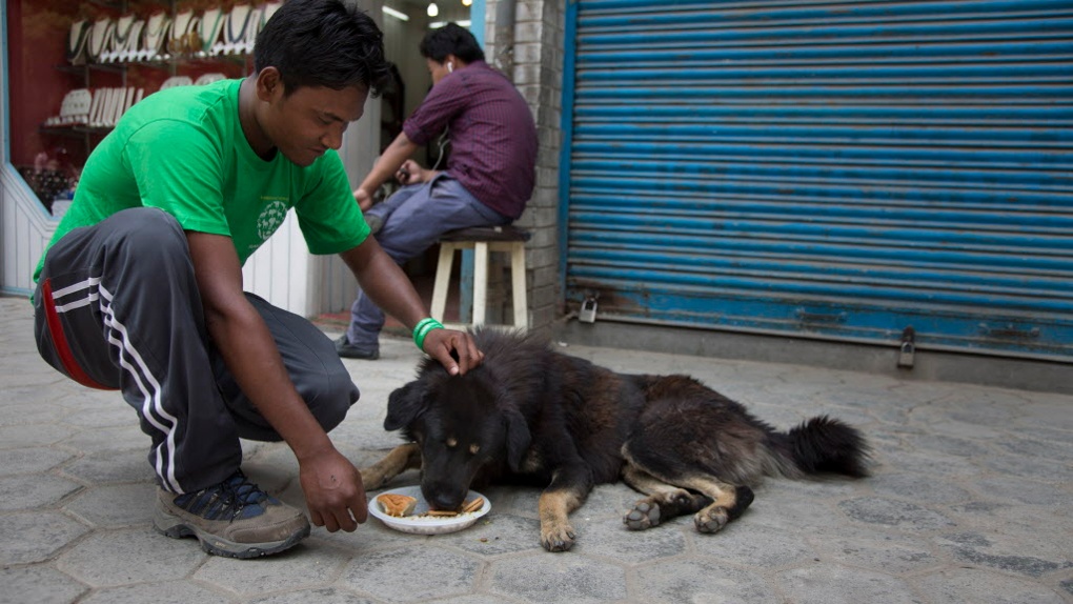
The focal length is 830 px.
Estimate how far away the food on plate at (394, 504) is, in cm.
274.0
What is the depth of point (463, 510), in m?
2.750
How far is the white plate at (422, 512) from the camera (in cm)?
261.9
